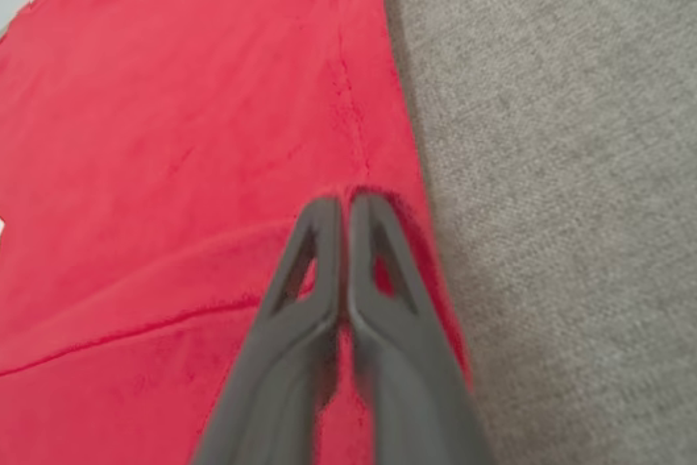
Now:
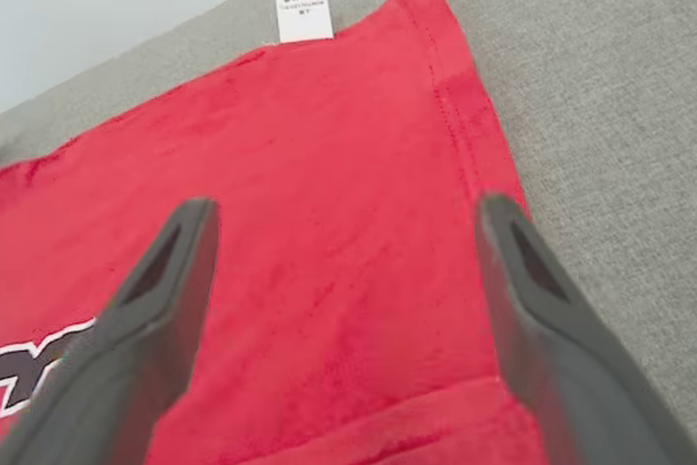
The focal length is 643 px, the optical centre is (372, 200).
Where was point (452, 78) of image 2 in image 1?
moved
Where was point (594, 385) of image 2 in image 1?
on the gripper
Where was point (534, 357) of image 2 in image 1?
on the gripper
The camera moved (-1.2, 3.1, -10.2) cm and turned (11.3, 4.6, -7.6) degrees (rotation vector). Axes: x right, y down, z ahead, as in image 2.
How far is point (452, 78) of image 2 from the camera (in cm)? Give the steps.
Same point in image 1: it moved, so can't triangulate
Depth: about 24.7 cm
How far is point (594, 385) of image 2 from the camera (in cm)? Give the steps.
Same point in image 1: it moves with the camera, so can't triangulate
Depth: about 7.3 cm
